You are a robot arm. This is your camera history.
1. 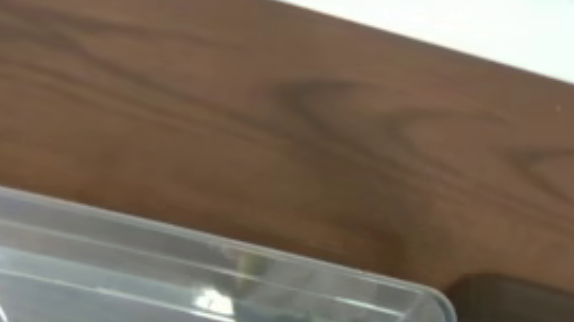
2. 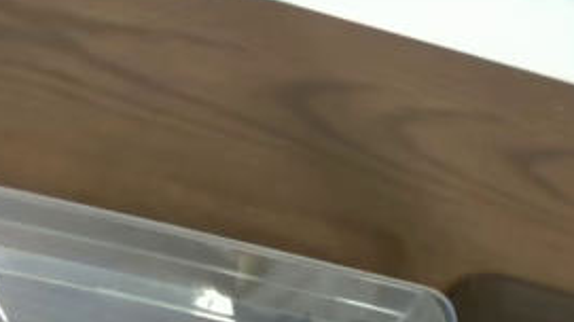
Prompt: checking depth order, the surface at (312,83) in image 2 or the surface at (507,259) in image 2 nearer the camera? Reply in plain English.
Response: The surface at (507,259) in image 2 sits closer.

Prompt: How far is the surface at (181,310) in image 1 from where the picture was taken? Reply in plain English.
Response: 45.6 cm.

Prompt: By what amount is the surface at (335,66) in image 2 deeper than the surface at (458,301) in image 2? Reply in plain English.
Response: 12.2 cm behind.

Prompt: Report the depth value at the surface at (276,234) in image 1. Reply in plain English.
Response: Estimated at 50.8 cm.

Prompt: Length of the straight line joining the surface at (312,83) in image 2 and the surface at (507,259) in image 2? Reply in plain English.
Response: About 21.8 cm apart.

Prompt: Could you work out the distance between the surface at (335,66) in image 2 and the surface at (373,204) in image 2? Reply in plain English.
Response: Around 13.8 cm.

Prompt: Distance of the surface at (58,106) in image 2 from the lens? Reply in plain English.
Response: About 55.3 cm.

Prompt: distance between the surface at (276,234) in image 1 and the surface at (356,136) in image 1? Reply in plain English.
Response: Close to 11.3 cm.

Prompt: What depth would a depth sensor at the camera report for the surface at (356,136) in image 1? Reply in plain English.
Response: 56.5 cm.

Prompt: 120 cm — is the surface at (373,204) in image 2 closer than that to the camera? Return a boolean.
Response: True

